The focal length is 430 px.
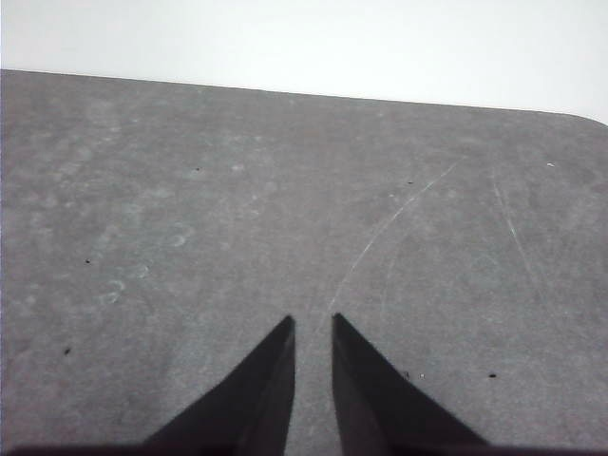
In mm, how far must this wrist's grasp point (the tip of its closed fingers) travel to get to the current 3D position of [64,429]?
166

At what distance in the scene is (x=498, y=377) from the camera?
10.39 inches

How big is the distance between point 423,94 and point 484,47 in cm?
11.0

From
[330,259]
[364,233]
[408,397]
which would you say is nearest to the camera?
[408,397]

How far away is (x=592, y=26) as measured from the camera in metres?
0.640

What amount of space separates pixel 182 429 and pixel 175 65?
0.695 meters

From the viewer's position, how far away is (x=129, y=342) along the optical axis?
10.21 inches

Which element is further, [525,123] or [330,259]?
[525,123]

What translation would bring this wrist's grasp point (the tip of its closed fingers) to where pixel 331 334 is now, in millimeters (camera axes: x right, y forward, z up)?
(12, 157, -41)

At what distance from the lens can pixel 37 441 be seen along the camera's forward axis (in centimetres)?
20.5

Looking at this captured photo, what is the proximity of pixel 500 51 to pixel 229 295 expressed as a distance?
59.4cm

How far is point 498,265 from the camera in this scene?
0.360m

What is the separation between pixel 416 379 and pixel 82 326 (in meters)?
0.207

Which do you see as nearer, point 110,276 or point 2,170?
point 110,276

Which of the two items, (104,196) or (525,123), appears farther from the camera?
(525,123)

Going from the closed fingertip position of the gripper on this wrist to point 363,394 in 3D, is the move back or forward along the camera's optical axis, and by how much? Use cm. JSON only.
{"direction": "back", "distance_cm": 4.3}

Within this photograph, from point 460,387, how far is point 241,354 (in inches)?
5.19

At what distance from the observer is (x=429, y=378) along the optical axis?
25.8 centimetres

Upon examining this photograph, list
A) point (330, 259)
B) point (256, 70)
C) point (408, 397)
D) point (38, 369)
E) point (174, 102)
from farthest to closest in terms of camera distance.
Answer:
1. point (256, 70)
2. point (174, 102)
3. point (330, 259)
4. point (38, 369)
5. point (408, 397)

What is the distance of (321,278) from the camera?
32.5 cm

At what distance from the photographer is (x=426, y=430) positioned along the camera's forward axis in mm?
69

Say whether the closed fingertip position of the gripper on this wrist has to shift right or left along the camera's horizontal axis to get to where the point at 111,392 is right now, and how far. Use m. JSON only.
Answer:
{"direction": "left", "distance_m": 0.108}

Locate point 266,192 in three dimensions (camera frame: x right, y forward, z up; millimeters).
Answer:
(-45, 426, 34)

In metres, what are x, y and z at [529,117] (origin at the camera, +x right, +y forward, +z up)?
(0.362, 0.716, 0.182)

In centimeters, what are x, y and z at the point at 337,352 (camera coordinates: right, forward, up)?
(0.6, 10.5, -3.1)

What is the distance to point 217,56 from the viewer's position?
2.186ft

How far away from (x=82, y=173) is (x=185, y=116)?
190mm
